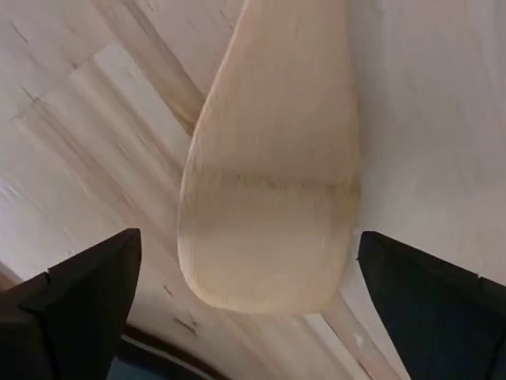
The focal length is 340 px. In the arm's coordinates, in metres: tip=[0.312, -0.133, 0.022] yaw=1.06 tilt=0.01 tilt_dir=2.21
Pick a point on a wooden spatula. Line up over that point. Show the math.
Wooden spatula: at (274, 201)
Where the gripper would land: (250, 238)
Offset right in the image ≈ 0.007 m
Offset up in the image ≈ 0.013 m
Image right, in the arm's axes = (cos(yaw), sin(yaw)) = (cos(1.06), sin(1.06)) = (0.489, 0.872)
Image up, in the arm's axes = (-sin(yaw), cos(yaw)) = (-0.872, 0.489)
Move = offset right * image right + offset up * image up = 0.007 * (0.489, 0.872) + 0.013 * (-0.872, 0.489) = (-0.008, 0.012) m
Goal = tip + move = (0.312, -0.133) + (-0.008, 0.012) = (0.304, -0.121) m
Distance to move = sqrt((-0.008)^2 + 0.012^2) = 0.014 m
Lined up to begin with (within 0.02 m)? 0.014 < 0.02, so yes
